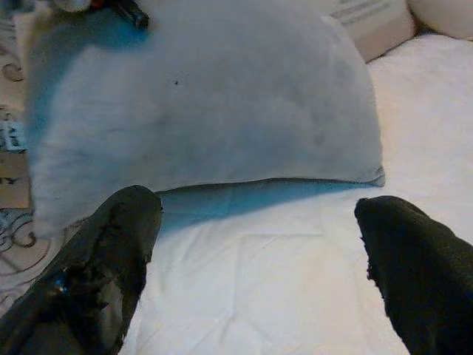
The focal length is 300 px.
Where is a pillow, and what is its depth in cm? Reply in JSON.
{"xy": [208, 95], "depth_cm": 25.5}
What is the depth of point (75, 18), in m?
0.225
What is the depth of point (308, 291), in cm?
28.9
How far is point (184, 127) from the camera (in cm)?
25.4
